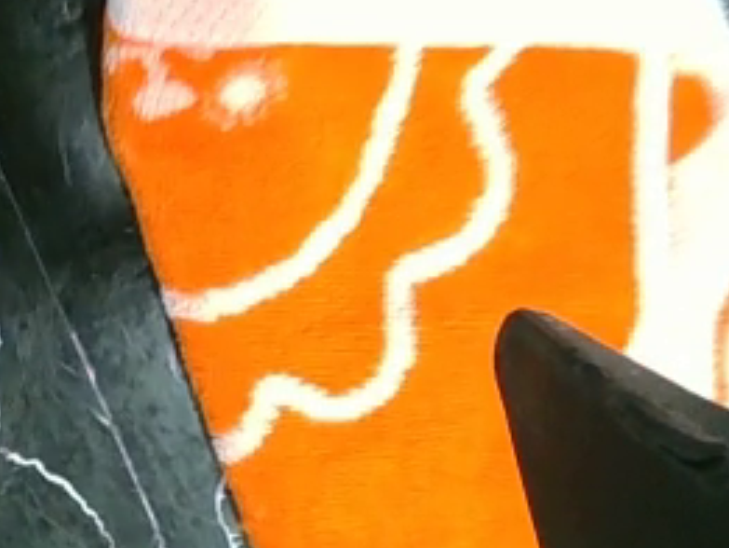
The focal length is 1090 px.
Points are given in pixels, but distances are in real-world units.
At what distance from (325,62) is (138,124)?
3.9cm

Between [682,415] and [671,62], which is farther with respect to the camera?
[671,62]

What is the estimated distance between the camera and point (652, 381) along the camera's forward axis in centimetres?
11.7

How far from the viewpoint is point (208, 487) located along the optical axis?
0.244 metres

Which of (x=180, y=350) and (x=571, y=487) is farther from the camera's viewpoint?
(x=180, y=350)

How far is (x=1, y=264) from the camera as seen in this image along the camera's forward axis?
0.715 ft

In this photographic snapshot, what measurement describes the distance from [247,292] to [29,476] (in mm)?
63

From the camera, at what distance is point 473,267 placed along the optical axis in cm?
23.9

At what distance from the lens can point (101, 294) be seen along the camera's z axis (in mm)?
226

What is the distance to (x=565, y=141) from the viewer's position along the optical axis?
242 millimetres

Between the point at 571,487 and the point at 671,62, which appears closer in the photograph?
the point at 571,487

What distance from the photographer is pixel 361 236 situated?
23.0 cm

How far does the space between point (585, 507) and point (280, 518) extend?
122 millimetres

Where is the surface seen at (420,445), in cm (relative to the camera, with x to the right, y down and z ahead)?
(1.1, 3.7, 24.4)

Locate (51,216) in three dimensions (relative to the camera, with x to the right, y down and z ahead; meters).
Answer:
(-0.065, -0.012, 0.219)

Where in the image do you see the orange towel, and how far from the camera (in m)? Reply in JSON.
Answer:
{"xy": [479, 289], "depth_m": 0.241}

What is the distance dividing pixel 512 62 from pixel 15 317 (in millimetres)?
117

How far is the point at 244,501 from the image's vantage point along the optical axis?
235 mm
